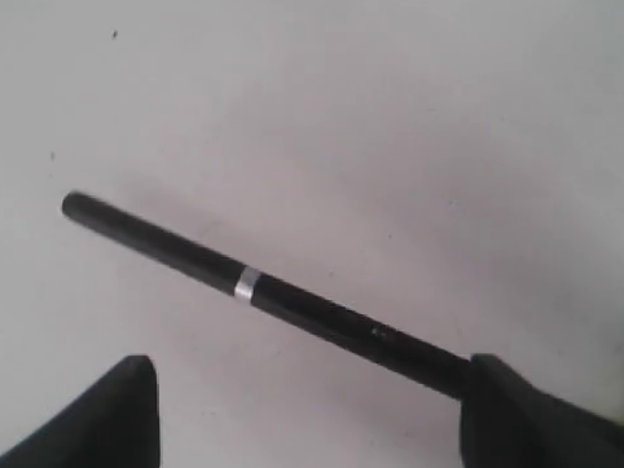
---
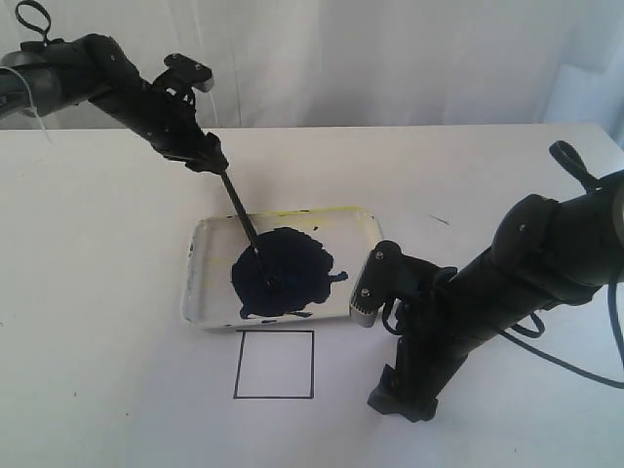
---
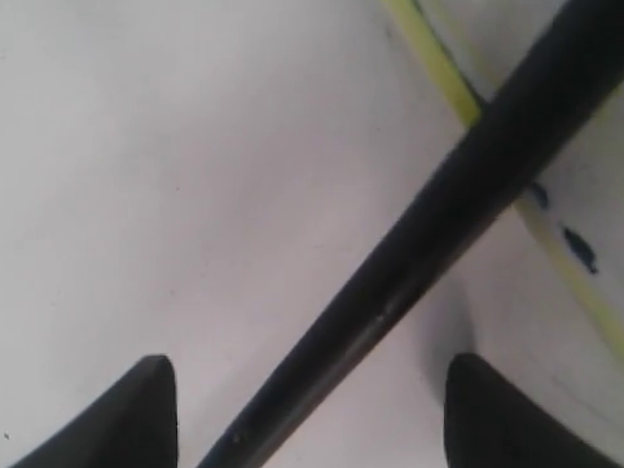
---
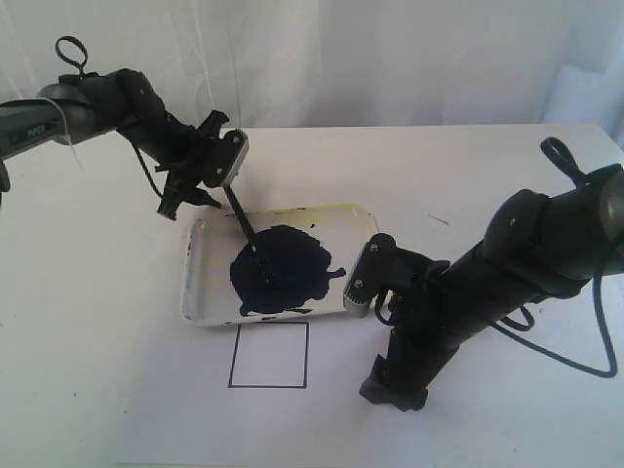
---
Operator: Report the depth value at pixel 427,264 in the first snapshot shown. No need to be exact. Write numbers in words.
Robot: two hundred five millimetres
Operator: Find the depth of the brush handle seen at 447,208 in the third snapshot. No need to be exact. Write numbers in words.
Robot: ninety-one millimetres
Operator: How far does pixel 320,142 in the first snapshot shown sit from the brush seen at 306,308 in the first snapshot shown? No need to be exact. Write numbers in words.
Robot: seventy-one millimetres
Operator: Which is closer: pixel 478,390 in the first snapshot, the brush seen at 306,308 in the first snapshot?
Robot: pixel 478,390 in the first snapshot
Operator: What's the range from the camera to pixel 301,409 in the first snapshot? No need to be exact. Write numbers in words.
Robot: one hundred ninety-six millimetres
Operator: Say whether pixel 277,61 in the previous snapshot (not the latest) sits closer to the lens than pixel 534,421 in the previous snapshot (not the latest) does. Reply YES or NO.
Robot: NO
